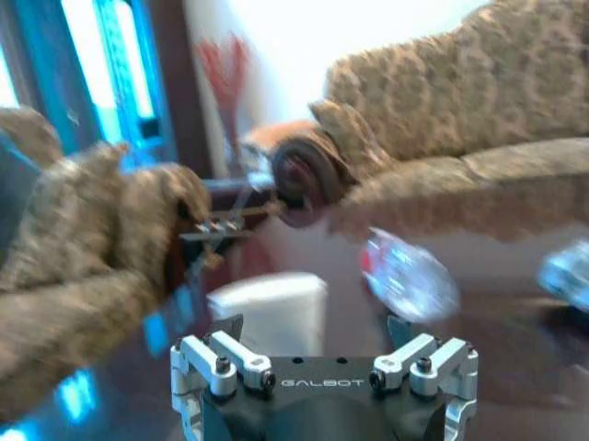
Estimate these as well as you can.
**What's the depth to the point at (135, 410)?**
28 centimeters

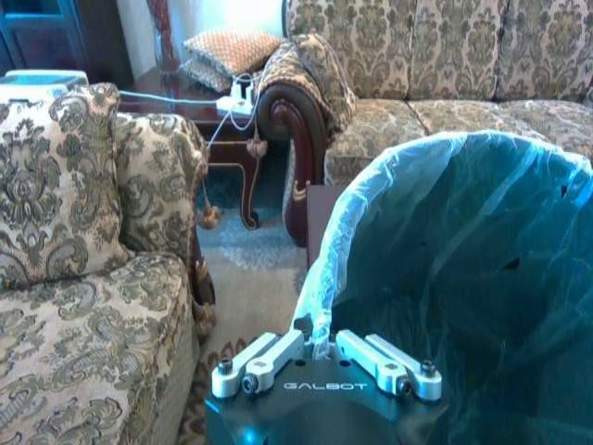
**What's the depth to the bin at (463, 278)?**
25 centimeters

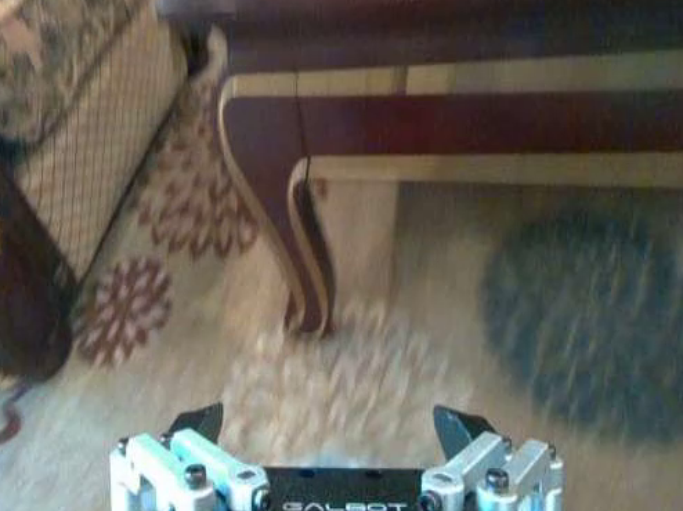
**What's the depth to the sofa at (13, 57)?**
64 centimeters

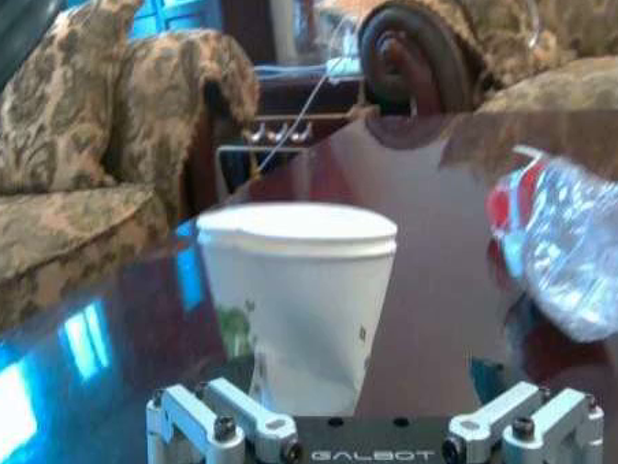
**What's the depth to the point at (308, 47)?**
215 centimeters

